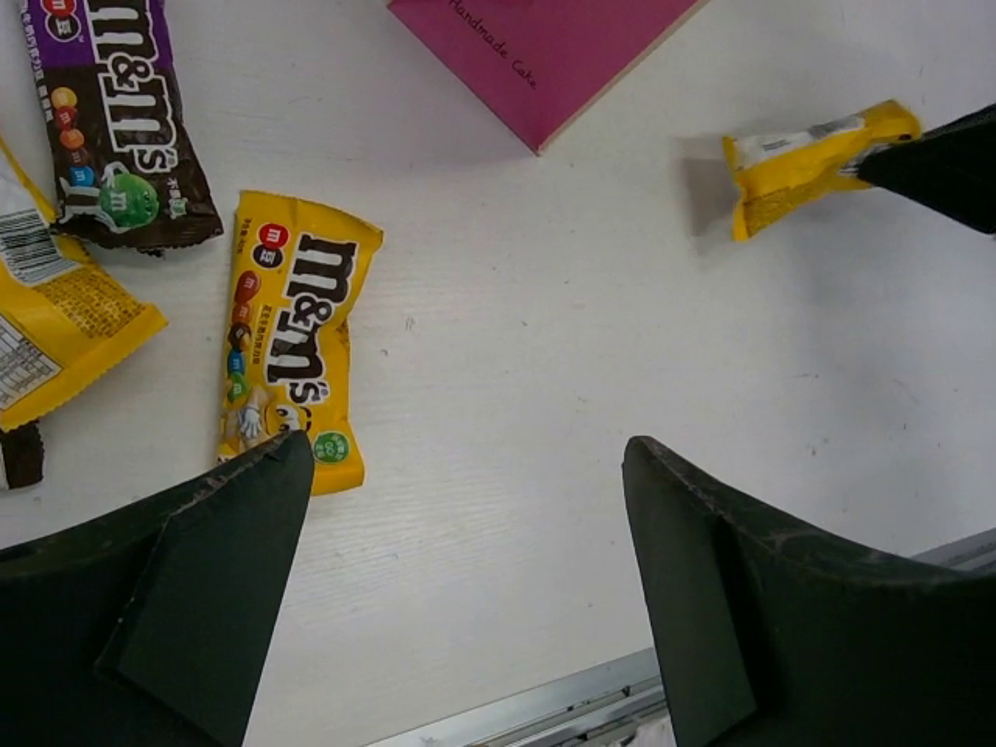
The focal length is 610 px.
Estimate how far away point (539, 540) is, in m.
0.34
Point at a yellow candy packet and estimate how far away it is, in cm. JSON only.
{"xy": [302, 252], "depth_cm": 26.7}
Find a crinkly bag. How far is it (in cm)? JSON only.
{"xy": [129, 178], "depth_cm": 22.9}
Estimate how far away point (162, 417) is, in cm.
25.6
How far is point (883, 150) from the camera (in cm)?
35.7
